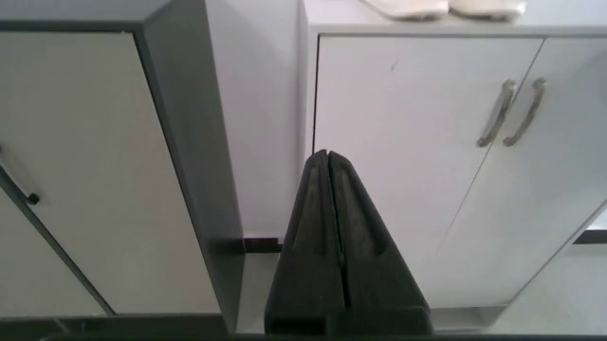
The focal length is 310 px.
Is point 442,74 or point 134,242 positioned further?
point 134,242

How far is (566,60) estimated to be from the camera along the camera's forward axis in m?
0.29

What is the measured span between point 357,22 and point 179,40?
21.3 centimetres

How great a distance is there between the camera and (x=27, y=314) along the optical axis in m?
0.58

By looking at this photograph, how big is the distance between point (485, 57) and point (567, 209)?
0.30 meters

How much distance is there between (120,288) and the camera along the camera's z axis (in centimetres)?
53.8

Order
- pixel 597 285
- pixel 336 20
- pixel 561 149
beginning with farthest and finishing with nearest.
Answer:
pixel 597 285
pixel 561 149
pixel 336 20

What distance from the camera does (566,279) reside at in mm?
838

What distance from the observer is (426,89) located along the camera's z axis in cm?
30.7

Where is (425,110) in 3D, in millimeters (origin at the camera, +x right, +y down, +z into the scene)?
(128, -68, 323)

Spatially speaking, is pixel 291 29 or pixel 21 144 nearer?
pixel 21 144

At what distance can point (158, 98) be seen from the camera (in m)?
0.31

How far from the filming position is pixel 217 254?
551mm

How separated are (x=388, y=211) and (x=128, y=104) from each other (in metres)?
0.34

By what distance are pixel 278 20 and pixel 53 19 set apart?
308 millimetres

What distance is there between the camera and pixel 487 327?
0.72 m

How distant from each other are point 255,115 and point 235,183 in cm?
18.6

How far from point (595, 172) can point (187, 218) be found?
535mm

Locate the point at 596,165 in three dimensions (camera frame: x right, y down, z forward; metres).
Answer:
(0.365, -0.013, 0.381)

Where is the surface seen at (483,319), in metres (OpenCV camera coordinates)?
(0.409, 0.327, 0.694)

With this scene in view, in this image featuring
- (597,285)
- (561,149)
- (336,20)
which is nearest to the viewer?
(336,20)

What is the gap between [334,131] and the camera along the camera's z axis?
0.34 m
